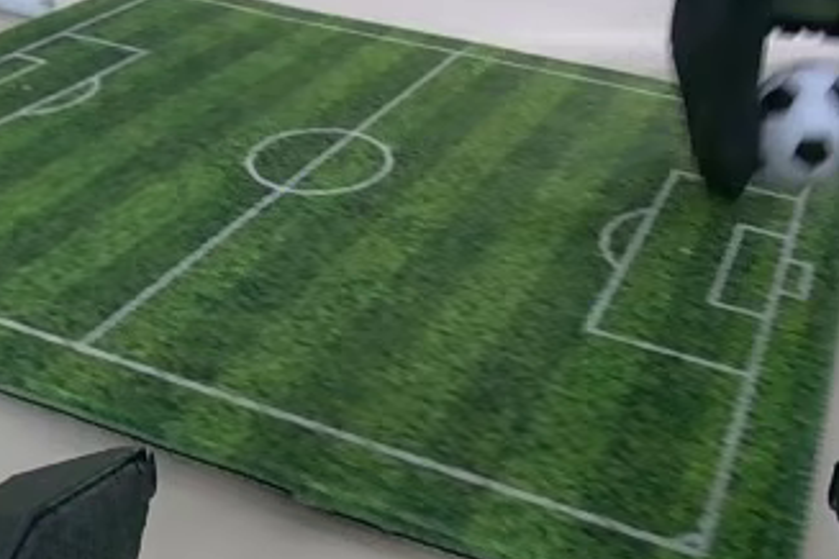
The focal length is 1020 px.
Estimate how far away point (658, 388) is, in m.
0.178
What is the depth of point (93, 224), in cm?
21.1
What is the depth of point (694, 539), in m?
0.149
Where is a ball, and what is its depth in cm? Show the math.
Location: (812, 121)
Opposite edges: (809, 186), (813, 63)
Apparent span = √((813 − 809)² + (186 − 63)²) = 123 px
True span ≈ 2.3 cm
Depth = focal length × true span / apparent span = 1020 × 2.3 / 123 = 19.1 cm
